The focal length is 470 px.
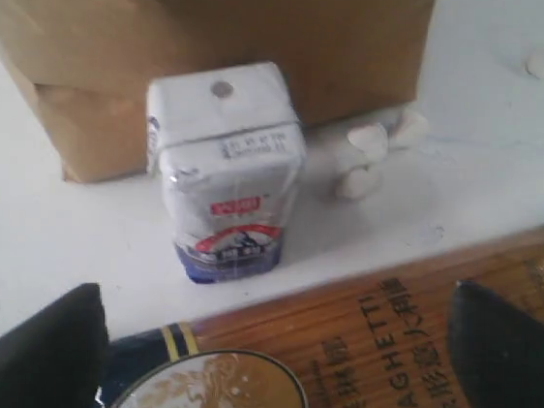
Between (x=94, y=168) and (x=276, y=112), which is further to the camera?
(x=94, y=168)

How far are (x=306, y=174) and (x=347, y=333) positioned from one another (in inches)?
3.92

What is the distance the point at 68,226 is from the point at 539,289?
0.229 meters

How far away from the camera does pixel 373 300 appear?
0.679 feet

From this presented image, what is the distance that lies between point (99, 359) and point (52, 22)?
0.342 ft

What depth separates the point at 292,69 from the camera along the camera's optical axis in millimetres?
194

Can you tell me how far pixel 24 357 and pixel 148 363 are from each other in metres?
0.115

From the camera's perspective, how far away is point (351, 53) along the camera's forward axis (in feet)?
0.703

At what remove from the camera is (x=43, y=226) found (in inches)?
9.67

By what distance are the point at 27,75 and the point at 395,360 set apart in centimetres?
18.3

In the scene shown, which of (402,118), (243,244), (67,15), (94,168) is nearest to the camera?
(67,15)

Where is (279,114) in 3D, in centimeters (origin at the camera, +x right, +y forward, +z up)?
(0.2, 15.3, 2.9)

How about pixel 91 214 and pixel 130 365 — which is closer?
pixel 130 365

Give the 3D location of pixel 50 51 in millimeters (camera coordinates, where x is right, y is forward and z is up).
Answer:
(-77, 167, 53)

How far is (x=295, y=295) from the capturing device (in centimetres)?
21.3

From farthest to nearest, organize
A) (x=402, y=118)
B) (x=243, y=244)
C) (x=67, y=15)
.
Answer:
(x=402, y=118)
(x=243, y=244)
(x=67, y=15)

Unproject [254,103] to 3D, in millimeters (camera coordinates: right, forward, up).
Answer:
(-6, 154, 33)

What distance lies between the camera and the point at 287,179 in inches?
6.05

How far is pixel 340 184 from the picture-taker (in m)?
0.257

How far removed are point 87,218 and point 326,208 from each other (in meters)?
0.126

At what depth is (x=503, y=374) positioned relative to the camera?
0.315ft

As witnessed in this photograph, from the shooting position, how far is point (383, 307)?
8.08 inches

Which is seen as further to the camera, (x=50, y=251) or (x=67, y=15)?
(x=50, y=251)
